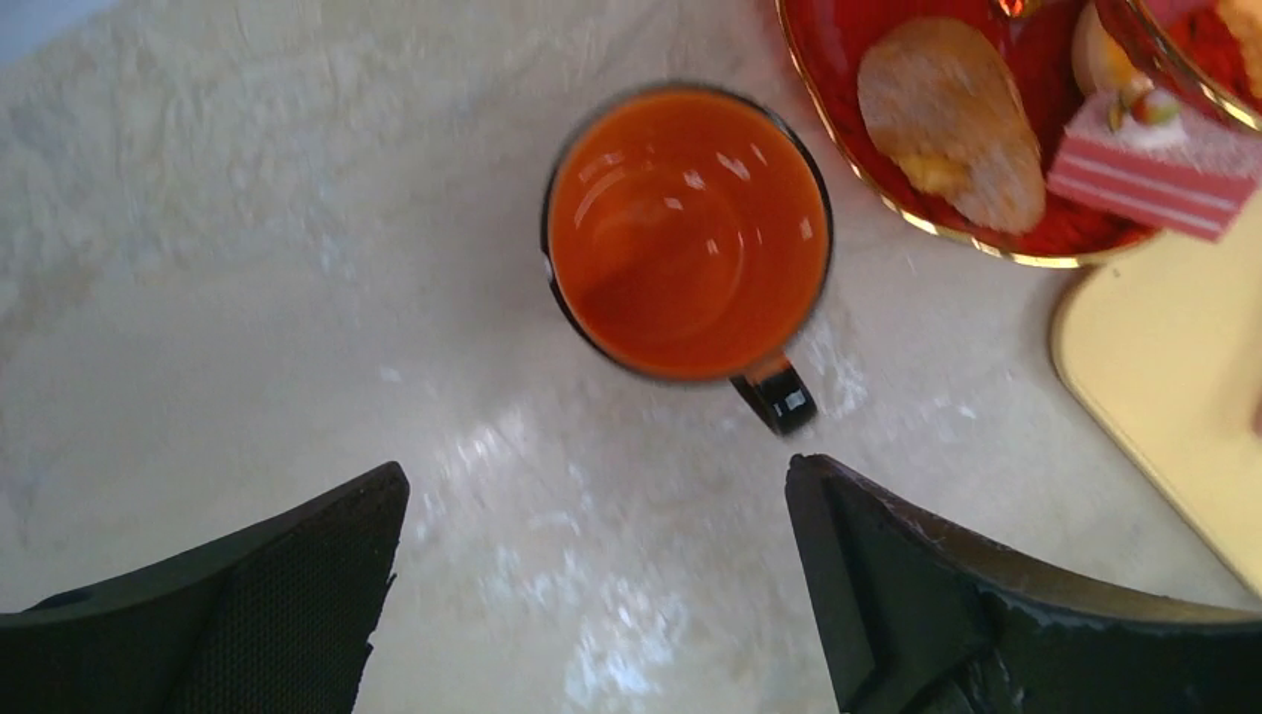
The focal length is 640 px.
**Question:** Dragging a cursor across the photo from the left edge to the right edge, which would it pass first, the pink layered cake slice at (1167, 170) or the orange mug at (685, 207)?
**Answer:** the orange mug

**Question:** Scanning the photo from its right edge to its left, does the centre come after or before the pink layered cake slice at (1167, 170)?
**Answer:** after

